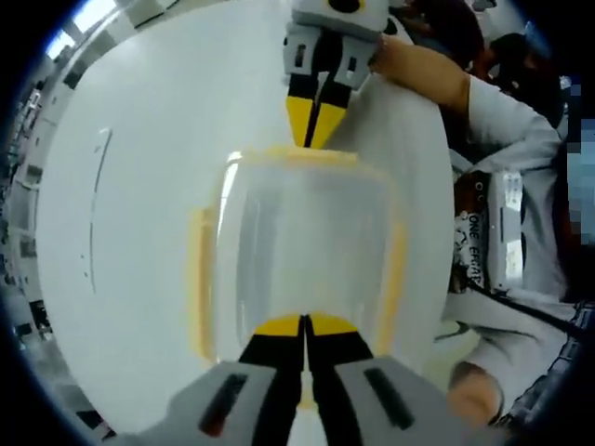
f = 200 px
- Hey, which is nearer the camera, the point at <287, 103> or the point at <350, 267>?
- The point at <287, 103>
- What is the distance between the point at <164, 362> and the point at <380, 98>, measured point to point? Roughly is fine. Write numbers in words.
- Four hundred ninety-one millimetres
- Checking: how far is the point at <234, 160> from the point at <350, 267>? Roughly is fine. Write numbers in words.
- One hundred sixty-eight millimetres
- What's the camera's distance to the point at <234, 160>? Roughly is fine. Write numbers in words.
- One hundred ninety-eight millimetres
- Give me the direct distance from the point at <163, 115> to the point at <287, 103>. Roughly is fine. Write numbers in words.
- Two hundred twelve millimetres
